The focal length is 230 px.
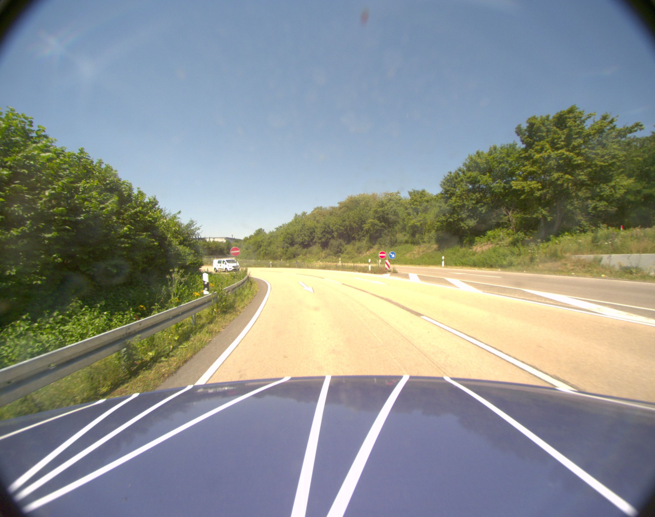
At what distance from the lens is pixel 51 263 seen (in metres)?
5.15

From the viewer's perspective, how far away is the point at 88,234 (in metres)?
6.25

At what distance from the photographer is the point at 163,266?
1099 centimetres

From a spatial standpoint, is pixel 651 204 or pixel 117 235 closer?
pixel 117 235

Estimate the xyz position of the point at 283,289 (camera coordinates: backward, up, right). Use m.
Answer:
(-13.03, -1.60, -2.54)

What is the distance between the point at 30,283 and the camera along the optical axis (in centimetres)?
491

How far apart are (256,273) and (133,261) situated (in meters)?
21.2

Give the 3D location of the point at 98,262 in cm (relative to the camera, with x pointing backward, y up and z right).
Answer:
(-649, -3, -649)

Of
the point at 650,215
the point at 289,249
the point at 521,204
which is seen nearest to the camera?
the point at 521,204

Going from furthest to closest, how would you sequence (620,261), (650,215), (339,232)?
(339,232) → (650,215) → (620,261)

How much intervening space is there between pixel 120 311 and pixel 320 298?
6431mm

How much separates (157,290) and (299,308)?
19.3 ft

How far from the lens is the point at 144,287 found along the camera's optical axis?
8.60 metres

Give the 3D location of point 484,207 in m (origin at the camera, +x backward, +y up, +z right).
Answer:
(-27.19, 6.29, 18.41)

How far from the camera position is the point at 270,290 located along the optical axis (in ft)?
41.4

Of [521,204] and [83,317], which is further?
[521,204]

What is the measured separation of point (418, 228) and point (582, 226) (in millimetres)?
22054

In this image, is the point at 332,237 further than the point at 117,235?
Yes

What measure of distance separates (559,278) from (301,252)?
61.0 m

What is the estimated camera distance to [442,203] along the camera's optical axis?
98.7ft

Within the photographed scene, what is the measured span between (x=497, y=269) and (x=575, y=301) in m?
14.6

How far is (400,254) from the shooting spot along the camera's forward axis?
38.2 m

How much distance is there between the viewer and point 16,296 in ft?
15.0
